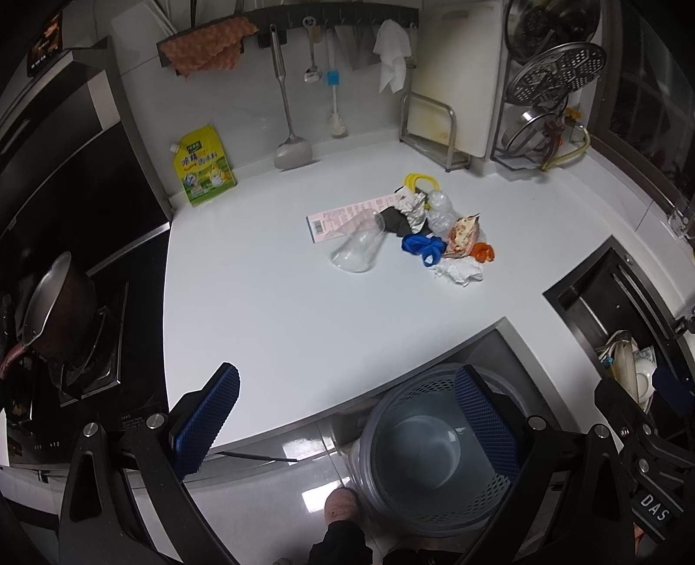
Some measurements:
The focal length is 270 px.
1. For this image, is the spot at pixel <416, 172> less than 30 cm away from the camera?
no
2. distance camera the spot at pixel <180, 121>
about 42.5 cm
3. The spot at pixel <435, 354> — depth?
about 31.2 cm
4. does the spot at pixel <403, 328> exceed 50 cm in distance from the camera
no
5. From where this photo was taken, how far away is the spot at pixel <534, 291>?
about 35.5 cm
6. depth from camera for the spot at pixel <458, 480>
about 42.7 cm
